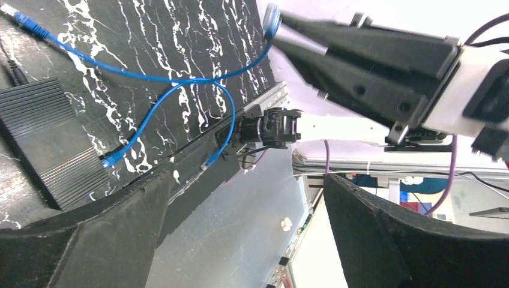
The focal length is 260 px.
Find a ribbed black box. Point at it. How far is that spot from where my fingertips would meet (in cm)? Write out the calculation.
Where the fingertips would meet: at (245, 177), depth ≈ 14.9 cm
Ribbed black box: at (45, 136), depth ≈ 28.0 cm
Forward = object depth - fingertip depth = 28.0 - 14.9 = 13.1 cm
Right of the fingertips ≈ -22.1 cm
Down from the fingertips ≈ -2.9 cm
Total distance = sqrt(forward^2 + right^2 + down^2) = sqrt(13.1^2 + (-22.1)^2 + (-2.9)^2) = 25.9 cm
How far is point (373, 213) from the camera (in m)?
0.090
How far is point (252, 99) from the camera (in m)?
0.693
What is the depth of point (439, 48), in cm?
16.7
